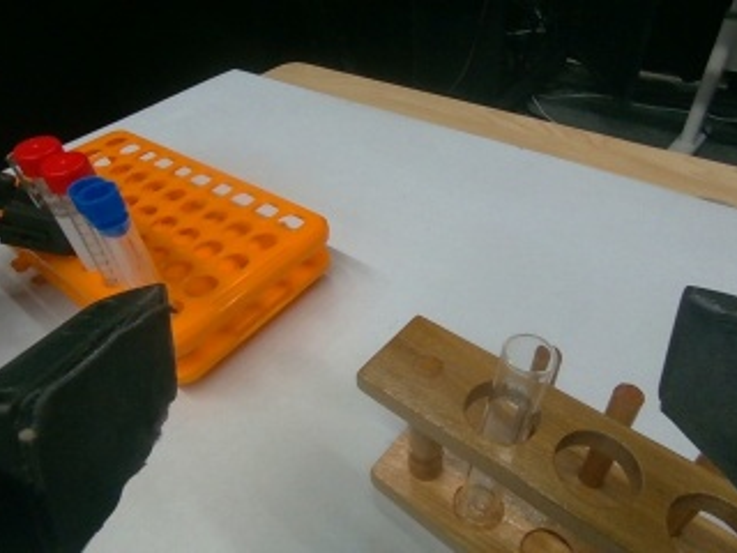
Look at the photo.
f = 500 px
Which of these is closer to the viewer: the point at (567, 31) or the point at (79, 286)?
Answer:
point at (79, 286)
60 in: is the point at (1, 81) farther than that from the camera? Answer yes or no.
Answer:
no
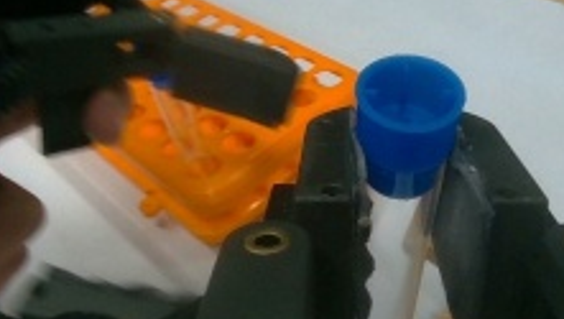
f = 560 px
Which of these is closer to the viewer: the point at (284, 159) or the point at (98, 123)?
Answer:
point at (98, 123)
30 in: is the point at (542, 80) farther than that from the camera? Answer yes or no.
Answer:
no
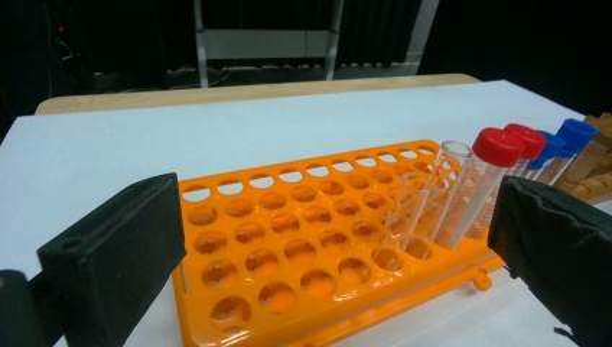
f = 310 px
Which of these is closer to the viewer: the point at (390, 164) or the point at (130, 64)?
Answer:
point at (390, 164)
15 in: is the point at (520, 166) farther than that from the camera? Answer yes or no.
Answer:
no
